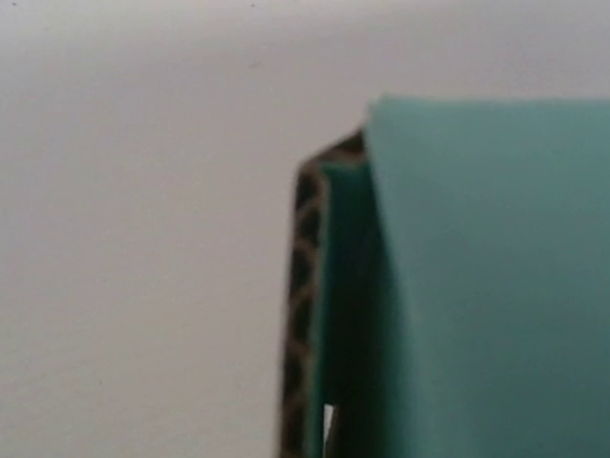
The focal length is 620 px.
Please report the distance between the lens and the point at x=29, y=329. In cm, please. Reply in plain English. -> The depth of the point at x=29, y=329 is 16.2 cm.
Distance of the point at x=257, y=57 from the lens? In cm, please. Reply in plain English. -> The depth of the point at x=257, y=57 is 21.3 cm.
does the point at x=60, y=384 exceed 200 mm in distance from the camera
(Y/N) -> N.
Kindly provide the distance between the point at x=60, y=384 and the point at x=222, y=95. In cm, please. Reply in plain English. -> The actual distance between the point at x=60, y=384 and the point at x=222, y=95 is close to 10.2 cm.
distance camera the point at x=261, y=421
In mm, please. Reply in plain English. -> Seen from the camera, the point at x=261, y=421 lies at a depth of 167 mm.
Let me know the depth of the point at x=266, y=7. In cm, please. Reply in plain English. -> The z-distance from the camera to the point at x=266, y=7 is 22.2 cm.
